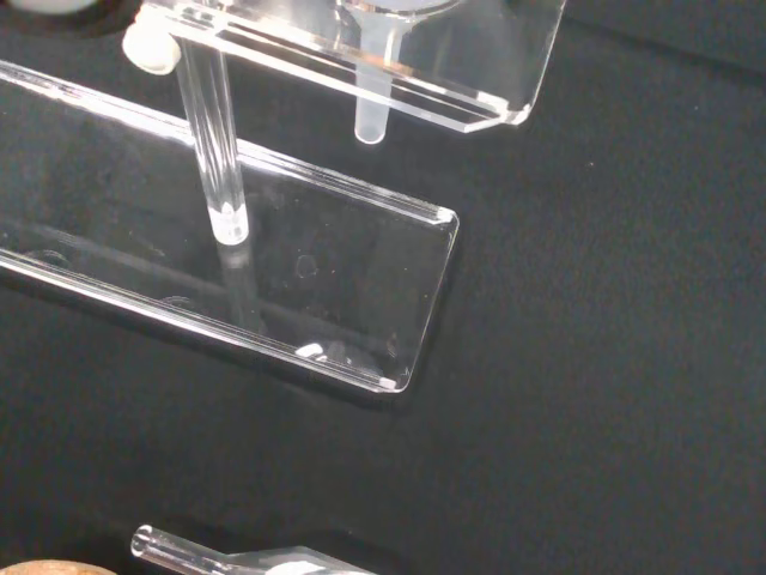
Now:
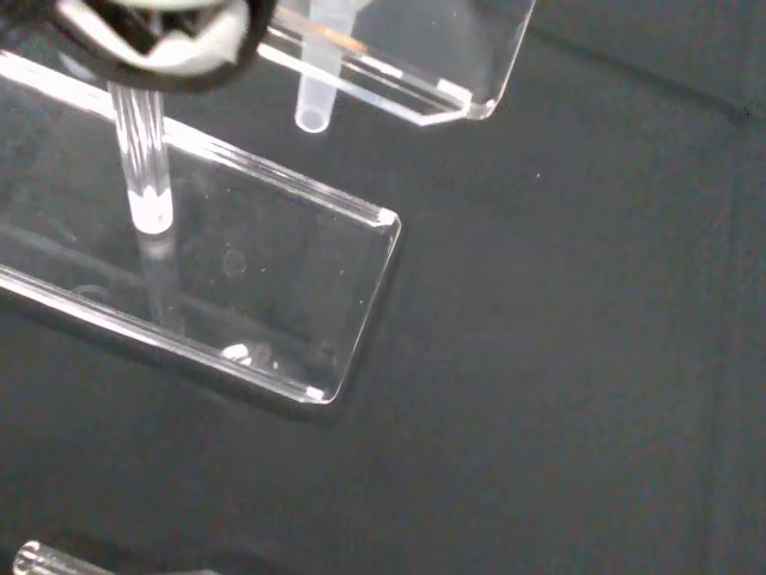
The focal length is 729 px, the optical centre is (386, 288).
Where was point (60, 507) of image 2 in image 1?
[166, 495]
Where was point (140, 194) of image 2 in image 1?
[219, 210]
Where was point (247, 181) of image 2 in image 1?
[313, 191]
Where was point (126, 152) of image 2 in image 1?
[205, 172]
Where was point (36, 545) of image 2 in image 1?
[149, 529]
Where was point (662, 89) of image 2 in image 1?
[712, 69]
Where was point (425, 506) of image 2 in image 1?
[497, 485]
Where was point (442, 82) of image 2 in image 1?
[480, 94]
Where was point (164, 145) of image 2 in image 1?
[238, 164]
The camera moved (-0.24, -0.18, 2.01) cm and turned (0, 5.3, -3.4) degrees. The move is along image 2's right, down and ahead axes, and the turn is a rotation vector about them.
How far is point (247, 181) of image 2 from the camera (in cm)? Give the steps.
Same point in image 1: (313, 191)
Lens distortion: small
Without the rotation = (313, 191) rotated by (0, -5.3, 3.4) degrees = (250, 183)
Shift in x = 250 - 247 = 3 px, too small to triangulate
Depth ≈ 33.3 cm
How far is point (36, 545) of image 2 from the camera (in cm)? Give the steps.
Same point in image 1: (149, 529)
Lens distortion: small
Without the rotation = (149, 529) rotated by (0, -5.3, 3.4) degrees = (57, 521)
Shift in y = 521 - 545 = -24 px
Pixels from centre = 521 - 288 = 233 px
Depth = (focal length × move down - pixels from centre × move ahead) / shift = (729 × (-0.18) - 233 × 2.01) / (-24) = (-131.22 - 468.33) / (-24) = -599.55 / (-24) = 25.0 cm
